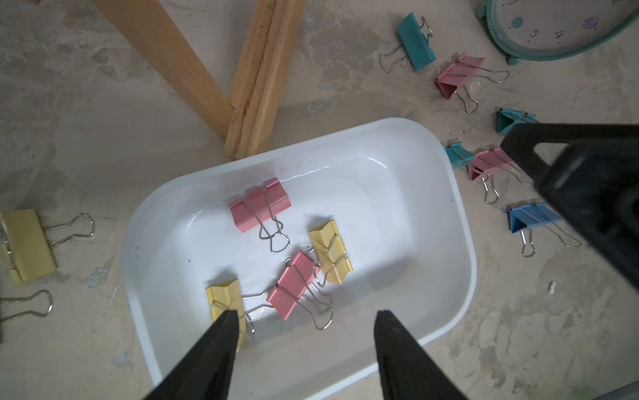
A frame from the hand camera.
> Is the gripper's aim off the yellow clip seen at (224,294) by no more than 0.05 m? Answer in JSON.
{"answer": false}
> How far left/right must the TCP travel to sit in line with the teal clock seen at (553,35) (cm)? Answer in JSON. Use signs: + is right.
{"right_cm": 26.0}
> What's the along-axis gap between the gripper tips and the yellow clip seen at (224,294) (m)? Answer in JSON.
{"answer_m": 0.067}
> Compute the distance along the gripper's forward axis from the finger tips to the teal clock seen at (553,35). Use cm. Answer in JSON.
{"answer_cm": 22.1}
